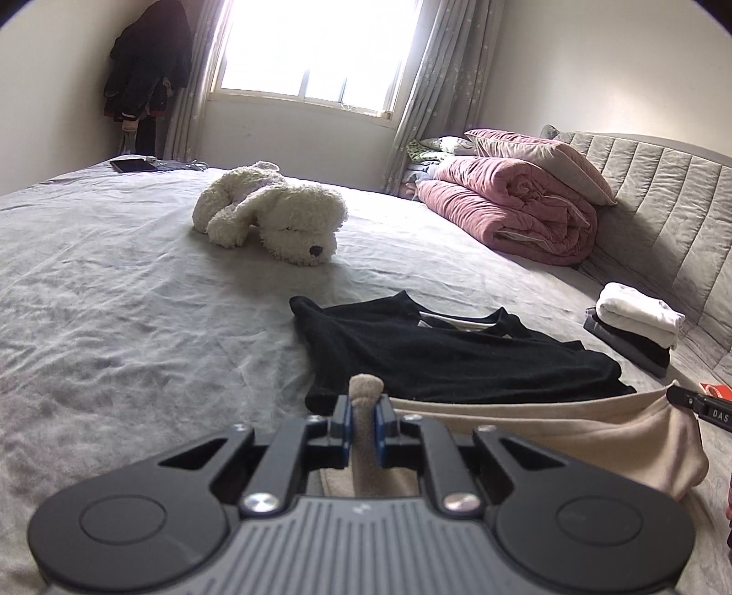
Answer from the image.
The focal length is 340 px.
- What depth would a depth sensor at the camera report for pixel <84, 294>? A rough figure will do. Write numbers in words.
- Twenty-seven centimetres.
- camera distance: pixel <513, 91> less than pixel <104, 350>?
- No.
- Could you work out the distance between pixel <104, 350> and pixel <596, 87>? A rough figure will do. Write numbers in words.
- Two hundred one centimetres.
- What's the range from the camera to pixel <191, 311>? A rough figure will do. Write numbers in words.
- Thirty centimetres.
